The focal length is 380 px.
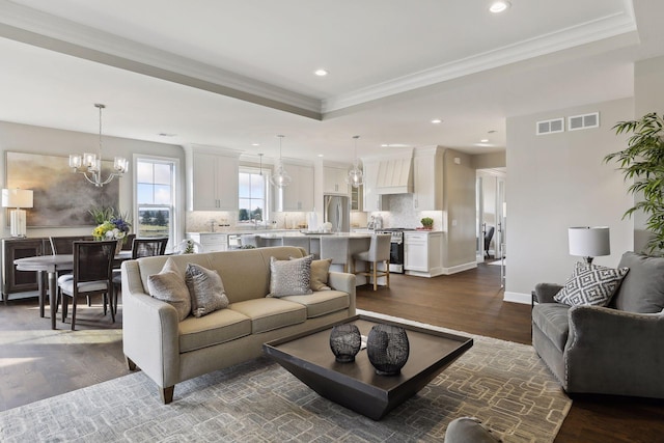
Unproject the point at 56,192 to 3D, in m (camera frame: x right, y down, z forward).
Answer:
(-4.33, -0.46, 6.04)

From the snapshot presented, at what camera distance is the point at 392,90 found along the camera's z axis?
4.82m

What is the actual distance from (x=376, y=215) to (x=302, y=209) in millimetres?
1821

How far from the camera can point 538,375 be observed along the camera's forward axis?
2922 mm

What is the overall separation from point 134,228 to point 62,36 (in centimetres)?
416

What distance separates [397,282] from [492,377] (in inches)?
163

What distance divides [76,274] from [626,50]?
18.9ft

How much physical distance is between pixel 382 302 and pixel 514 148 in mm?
2847

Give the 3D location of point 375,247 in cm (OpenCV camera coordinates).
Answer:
(69, 42, 617)

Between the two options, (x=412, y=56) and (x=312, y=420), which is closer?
(x=312, y=420)

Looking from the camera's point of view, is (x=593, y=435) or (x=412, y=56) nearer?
(x=593, y=435)

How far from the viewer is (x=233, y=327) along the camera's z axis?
9.29 ft

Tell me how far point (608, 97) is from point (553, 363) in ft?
11.4

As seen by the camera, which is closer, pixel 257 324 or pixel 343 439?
pixel 343 439

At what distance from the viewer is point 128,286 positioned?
9.70 ft

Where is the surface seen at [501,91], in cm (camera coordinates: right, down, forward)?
(191, -146, 433)

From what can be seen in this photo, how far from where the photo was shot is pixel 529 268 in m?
5.31

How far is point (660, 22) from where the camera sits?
9.49 ft

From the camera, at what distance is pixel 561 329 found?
265 centimetres

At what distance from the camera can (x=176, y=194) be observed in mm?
7496

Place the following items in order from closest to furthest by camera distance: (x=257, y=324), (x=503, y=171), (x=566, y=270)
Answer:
(x=257, y=324), (x=566, y=270), (x=503, y=171)

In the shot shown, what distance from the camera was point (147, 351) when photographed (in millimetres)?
2645

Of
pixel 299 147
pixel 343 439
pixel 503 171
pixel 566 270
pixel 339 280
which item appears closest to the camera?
pixel 343 439
